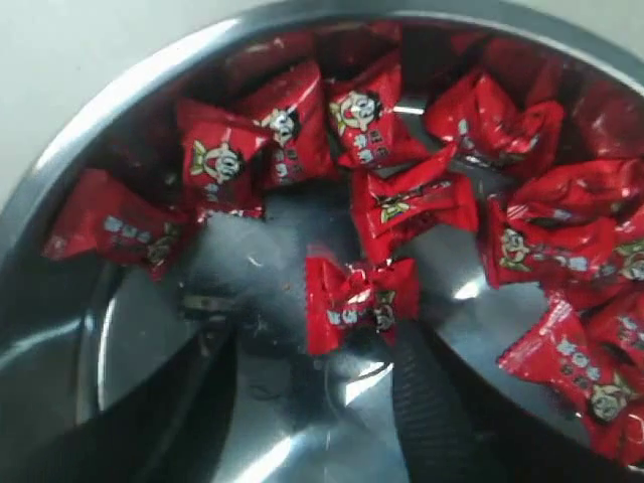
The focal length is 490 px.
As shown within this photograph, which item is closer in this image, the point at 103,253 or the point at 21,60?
the point at 103,253

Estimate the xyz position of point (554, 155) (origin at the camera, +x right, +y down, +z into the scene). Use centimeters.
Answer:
(7.2, -2.0, 15.4)

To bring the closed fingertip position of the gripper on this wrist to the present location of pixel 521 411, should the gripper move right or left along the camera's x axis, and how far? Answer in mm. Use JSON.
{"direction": "right", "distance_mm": 33}

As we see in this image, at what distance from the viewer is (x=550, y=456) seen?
0.066 meters

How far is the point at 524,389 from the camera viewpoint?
0.535 ft

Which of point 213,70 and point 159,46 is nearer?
point 213,70

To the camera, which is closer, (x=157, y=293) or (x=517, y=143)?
(x=517, y=143)

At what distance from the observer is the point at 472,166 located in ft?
0.526

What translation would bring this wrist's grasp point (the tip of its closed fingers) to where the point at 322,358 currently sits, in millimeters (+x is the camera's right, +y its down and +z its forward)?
(1, 14, 47)

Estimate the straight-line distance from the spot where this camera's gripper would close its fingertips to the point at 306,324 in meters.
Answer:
0.047

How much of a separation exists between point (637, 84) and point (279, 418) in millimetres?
144

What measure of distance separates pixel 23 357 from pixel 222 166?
0.255 ft

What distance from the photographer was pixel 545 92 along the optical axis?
0.147 m

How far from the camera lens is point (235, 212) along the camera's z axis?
6.39 inches

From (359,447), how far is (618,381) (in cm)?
8.1

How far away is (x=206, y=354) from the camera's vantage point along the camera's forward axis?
0.095m

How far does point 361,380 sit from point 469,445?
9.9 centimetres

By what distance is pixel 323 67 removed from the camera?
0.148m

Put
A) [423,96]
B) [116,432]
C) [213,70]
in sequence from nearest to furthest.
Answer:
[116,432] < [213,70] < [423,96]

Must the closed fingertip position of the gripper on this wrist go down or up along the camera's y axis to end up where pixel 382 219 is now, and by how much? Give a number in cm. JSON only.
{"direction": "up", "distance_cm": 3.2}

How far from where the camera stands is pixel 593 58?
12.7 cm

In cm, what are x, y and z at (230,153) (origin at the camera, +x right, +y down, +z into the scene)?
(-2.6, -1.9, 14.3)

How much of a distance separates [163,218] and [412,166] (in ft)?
0.252

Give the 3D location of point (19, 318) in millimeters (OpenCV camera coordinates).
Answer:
(-83, 27, 138)

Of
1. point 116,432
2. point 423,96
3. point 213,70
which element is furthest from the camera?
point 423,96

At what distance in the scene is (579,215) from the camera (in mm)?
140

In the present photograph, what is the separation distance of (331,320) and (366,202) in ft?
0.121
